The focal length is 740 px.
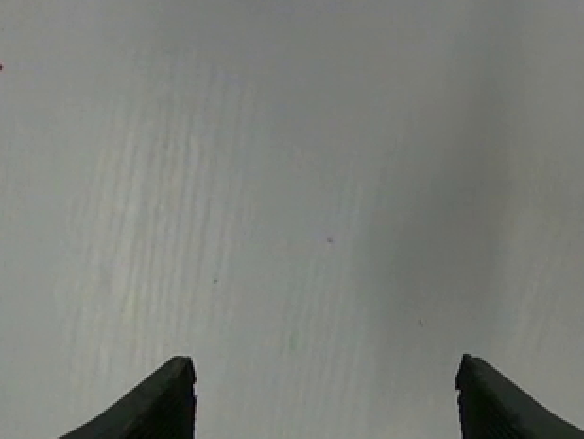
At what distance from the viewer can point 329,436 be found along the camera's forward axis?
0.770 ft

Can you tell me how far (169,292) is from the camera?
0.773 ft

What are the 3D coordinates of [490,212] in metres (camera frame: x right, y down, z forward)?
(0.059, -0.002, 0.217)

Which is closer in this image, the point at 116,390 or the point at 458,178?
the point at 458,178

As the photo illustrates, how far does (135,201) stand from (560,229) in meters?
0.129

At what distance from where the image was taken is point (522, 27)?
208 mm

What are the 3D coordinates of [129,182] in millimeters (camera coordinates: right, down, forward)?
(-50, -11, 232)

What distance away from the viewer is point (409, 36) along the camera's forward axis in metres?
0.213

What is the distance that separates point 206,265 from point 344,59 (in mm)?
75

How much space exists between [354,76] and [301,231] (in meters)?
0.048

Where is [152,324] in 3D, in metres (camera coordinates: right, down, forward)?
(-0.045, 0.034, 0.238)

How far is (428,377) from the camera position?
8.93 inches

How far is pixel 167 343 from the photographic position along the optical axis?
0.782 ft

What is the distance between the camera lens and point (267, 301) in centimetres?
23.1

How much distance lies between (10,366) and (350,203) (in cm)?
12.6

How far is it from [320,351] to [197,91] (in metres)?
0.087

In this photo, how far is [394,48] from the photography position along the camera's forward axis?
214 millimetres

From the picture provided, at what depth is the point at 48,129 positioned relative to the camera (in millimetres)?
234

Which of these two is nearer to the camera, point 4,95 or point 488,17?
point 488,17
